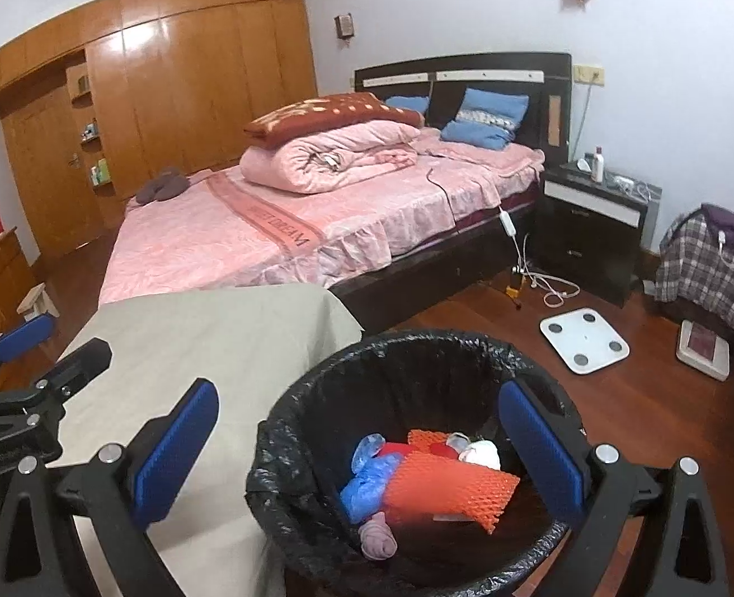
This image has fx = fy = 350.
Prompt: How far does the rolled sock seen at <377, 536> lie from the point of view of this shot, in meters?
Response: 0.325 meters

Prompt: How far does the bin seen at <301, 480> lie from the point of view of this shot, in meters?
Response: 0.308 meters

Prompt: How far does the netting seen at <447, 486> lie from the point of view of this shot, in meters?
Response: 0.345 meters

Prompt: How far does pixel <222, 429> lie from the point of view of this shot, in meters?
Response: 0.372 meters

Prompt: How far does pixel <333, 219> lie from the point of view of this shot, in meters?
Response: 1.057 meters

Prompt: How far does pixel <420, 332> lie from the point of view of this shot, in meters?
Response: 0.442 meters

